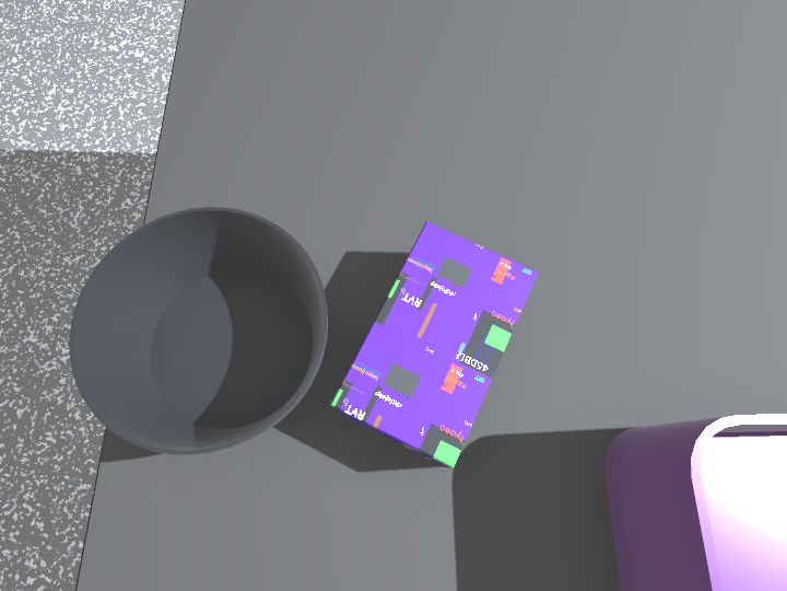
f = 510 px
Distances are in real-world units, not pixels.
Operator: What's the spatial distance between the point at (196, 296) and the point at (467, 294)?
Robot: approx. 17.5 centimeters
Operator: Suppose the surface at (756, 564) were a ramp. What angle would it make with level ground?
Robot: approx. 0 degrees
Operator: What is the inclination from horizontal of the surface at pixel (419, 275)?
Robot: approx. 0 degrees
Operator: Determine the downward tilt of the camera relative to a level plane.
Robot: approx. 72 degrees
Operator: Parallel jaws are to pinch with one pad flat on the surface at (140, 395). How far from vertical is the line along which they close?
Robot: approx. 73 degrees
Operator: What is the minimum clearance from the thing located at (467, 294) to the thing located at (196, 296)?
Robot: approx. 1.4 centimeters
